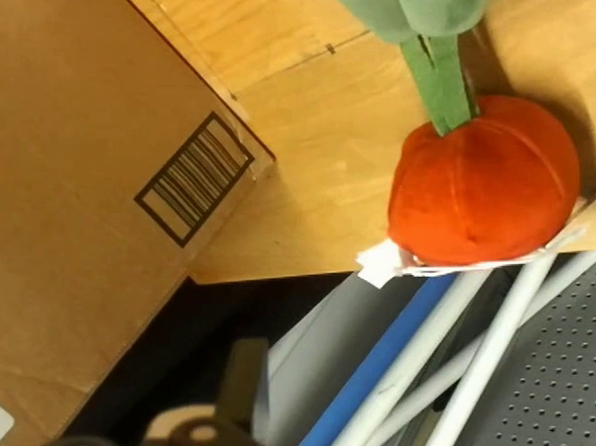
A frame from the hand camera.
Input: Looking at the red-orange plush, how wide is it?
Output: 7.9 centimeters
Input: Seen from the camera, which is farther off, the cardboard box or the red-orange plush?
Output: The cardboard box
